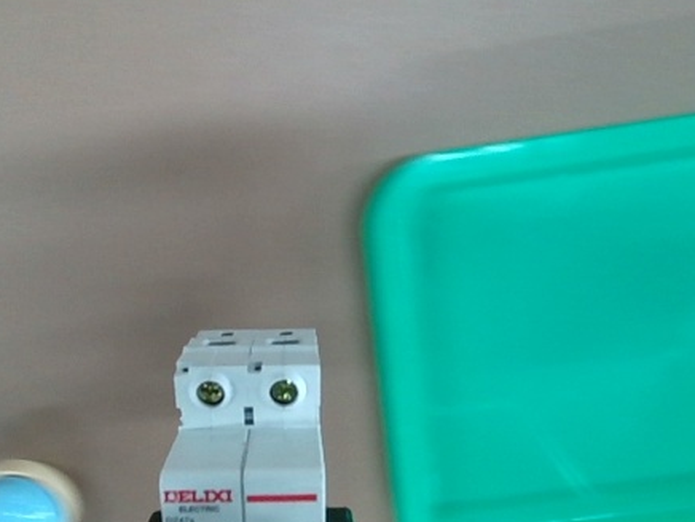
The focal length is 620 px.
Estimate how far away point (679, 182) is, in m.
0.315
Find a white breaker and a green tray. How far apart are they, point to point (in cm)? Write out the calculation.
White breaker: at (243, 481), depth ≈ 13.4 cm
Green tray: at (582, 294), depth ≈ 33.5 cm
Gap in the image plane ≈ 17.6 cm
Depth gap = 33.5 - 13.4 = 20.1 cm
Total distance = √(gap in the image plane² + depth gap²) = √(17.6² + 20.1²) = 26.7 cm
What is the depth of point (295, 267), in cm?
33.1
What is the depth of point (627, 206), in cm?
31.9
